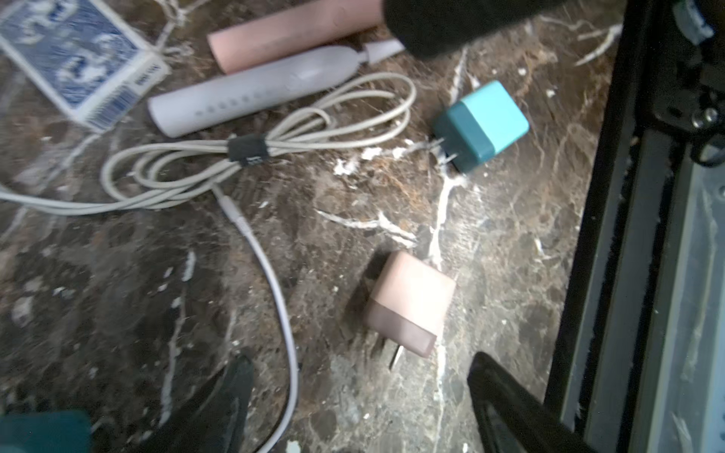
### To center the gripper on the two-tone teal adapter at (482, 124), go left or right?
I'd say right.

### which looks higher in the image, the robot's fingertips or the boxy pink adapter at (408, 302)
In the image, the boxy pink adapter at (408, 302) appears higher than the robot's fingertips.

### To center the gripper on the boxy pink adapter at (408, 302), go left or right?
I'd say right.

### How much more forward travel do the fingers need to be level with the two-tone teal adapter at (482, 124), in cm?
Around 10.7cm forward.

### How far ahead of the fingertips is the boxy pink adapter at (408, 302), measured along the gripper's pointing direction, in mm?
Close to 46mm.

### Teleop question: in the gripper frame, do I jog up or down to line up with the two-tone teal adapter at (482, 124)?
You'd move up.

